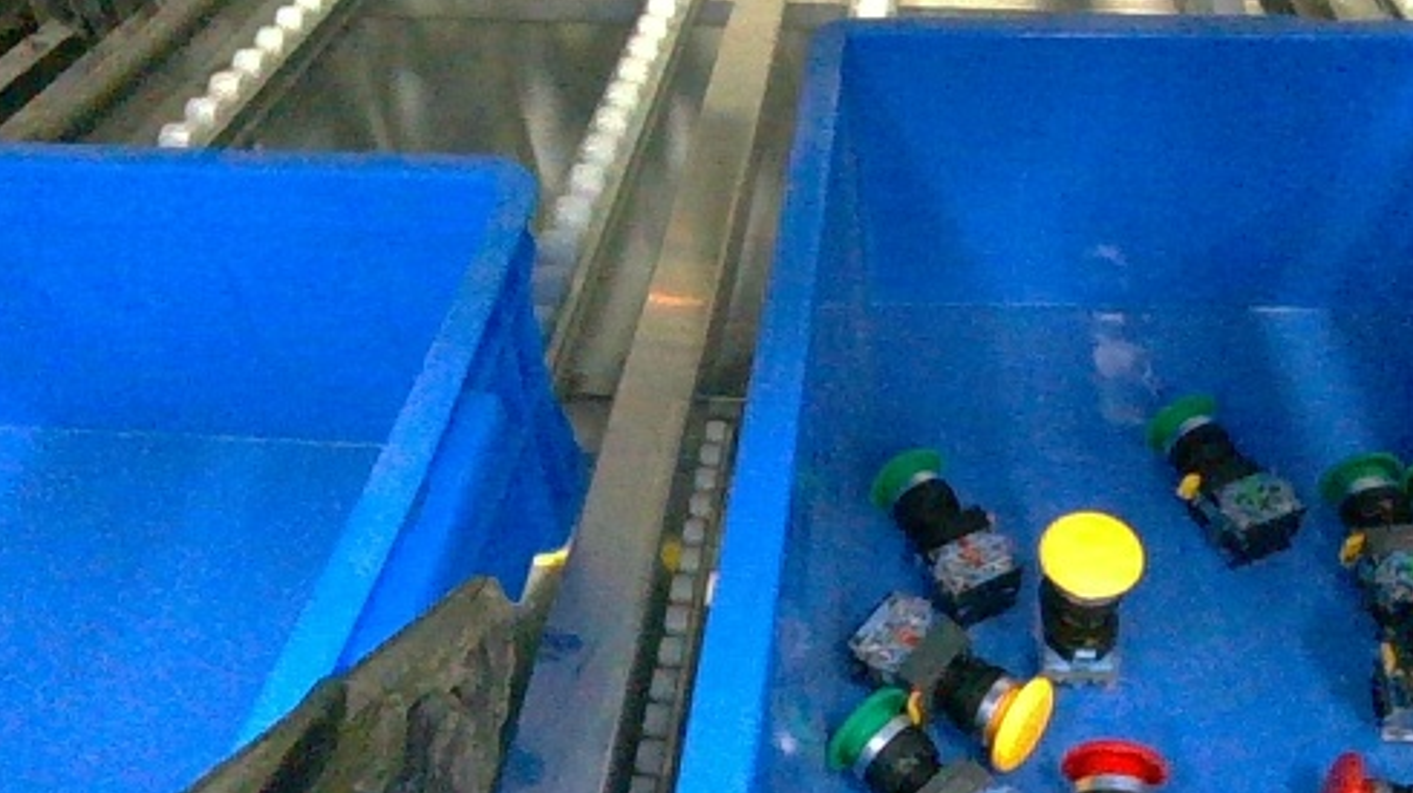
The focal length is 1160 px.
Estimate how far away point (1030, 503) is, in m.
0.563
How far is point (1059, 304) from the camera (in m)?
0.681
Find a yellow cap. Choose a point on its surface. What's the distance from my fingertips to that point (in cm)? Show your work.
Where the fingertips would meet: pixel (969, 607), depth ~ 10.2 cm
Yellow cap: pixel (1091, 557), depth ~ 47.3 cm
Ahead = object depth - fingertip depth = 47.3 - 10.2 = 37.1 cm
Right of the fingertips ~ 8.2 cm
Down from the fingertips ~ 5.8 cm
Total distance = sqrt(ahead**2 + right**2 + down**2) = sqrt(37.1**2 + 8.2**2 + 5.8**2) = 38.4 cm
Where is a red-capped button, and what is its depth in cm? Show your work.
Pixel: (1105, 754)
Opposite edges: (1065, 757), (1166, 765)
Size in the image = sqrt((1166 - 1065)**2 + (765 - 757)**2) = 101 px
Physical size ~ 3.7 cm
Depth = focal length * physical size / size in the image = 1160 * 3.7 / 101 = 42.5 cm
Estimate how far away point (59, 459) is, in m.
0.559
